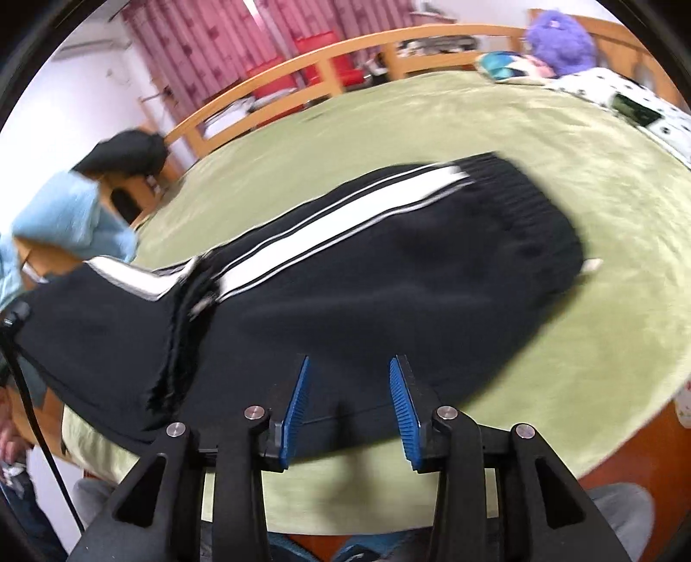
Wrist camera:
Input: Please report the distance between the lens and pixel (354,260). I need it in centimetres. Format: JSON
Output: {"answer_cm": 21.3}
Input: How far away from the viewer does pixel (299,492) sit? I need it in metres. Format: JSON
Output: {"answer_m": 0.144}
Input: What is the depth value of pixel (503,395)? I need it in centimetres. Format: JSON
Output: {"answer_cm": 14.1}
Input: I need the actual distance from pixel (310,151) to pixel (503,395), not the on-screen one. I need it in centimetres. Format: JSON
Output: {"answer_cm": 59.1}
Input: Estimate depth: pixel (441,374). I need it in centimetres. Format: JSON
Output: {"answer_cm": 15.0}
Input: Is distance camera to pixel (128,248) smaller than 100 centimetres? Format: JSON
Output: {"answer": true}
